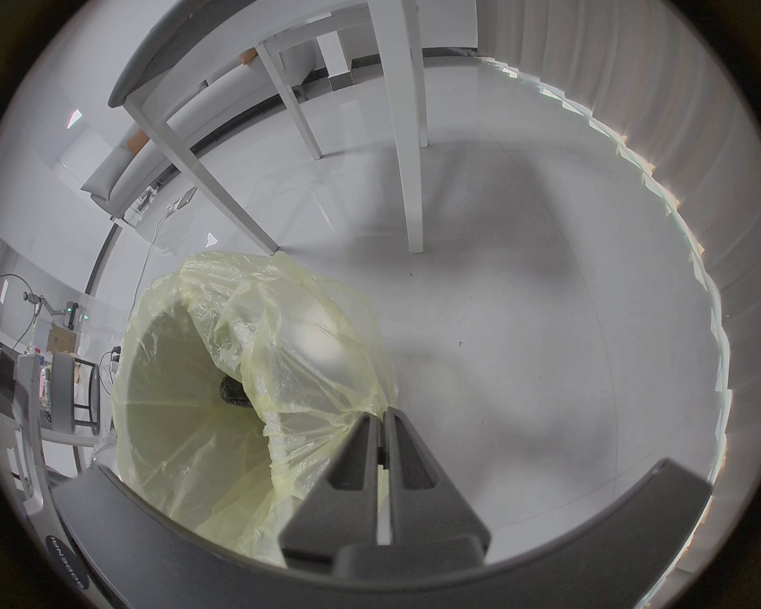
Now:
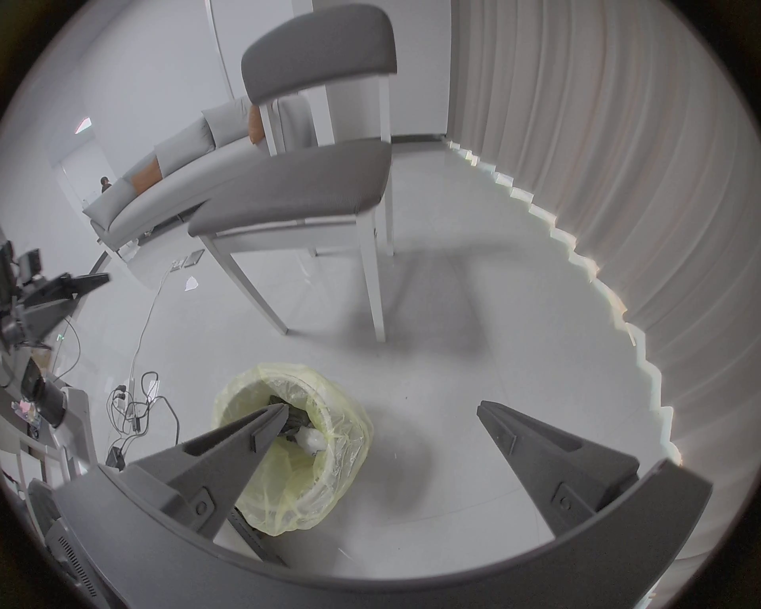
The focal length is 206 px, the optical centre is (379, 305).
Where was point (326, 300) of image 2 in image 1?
[332, 204]
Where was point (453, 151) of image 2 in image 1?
[487, 64]
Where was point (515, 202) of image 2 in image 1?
[570, 113]
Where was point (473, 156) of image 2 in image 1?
[510, 68]
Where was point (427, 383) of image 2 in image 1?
[493, 318]
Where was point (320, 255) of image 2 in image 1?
[326, 156]
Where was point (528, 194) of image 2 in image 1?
[585, 109]
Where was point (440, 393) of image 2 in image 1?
[514, 335]
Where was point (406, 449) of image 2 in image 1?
[457, 428]
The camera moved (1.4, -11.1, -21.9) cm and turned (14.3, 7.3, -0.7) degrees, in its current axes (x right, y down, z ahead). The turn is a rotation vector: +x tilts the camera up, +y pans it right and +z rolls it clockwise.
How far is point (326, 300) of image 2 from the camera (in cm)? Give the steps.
Same point in image 1: (332, 204)
Lens distortion: too large to triangulate
Depth ~ 71.3 cm
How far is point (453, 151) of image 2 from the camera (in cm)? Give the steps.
Same point in image 1: (487, 64)
Lens distortion: too large to triangulate
Depth ~ 164.5 cm
